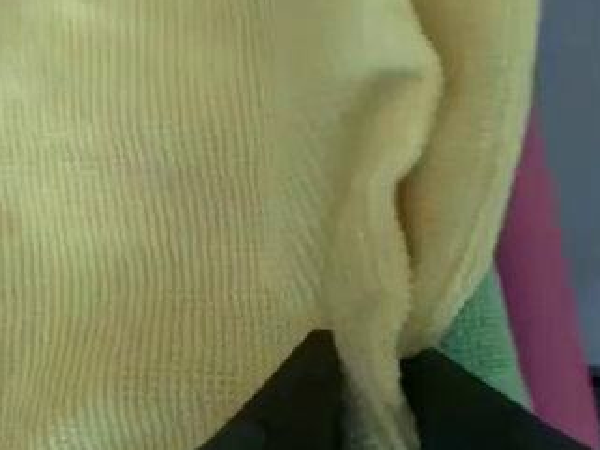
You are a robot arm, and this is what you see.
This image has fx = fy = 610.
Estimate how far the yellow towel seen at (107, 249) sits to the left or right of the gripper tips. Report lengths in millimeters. left: 48
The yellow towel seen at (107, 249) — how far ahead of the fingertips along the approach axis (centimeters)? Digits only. 2.3
